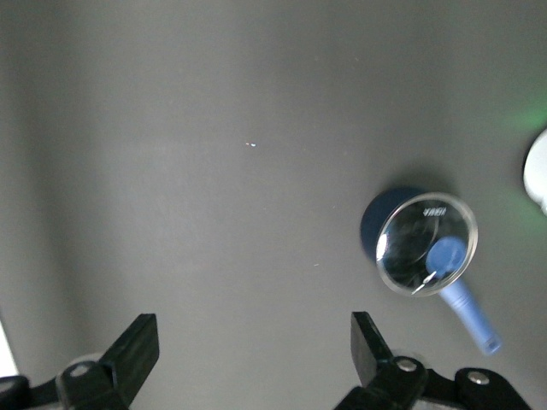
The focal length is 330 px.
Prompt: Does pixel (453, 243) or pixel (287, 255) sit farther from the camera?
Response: pixel (287, 255)

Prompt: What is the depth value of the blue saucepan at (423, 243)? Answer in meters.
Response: 0.516 metres

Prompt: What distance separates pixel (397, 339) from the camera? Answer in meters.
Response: 0.663 metres

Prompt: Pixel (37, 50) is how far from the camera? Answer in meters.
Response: 0.449 metres

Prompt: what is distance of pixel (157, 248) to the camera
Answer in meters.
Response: 0.543 metres

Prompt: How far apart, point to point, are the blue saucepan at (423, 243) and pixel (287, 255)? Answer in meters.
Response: 0.222 metres

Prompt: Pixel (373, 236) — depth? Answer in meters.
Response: 0.535 metres

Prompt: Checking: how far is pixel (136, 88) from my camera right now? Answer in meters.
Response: 0.479 metres

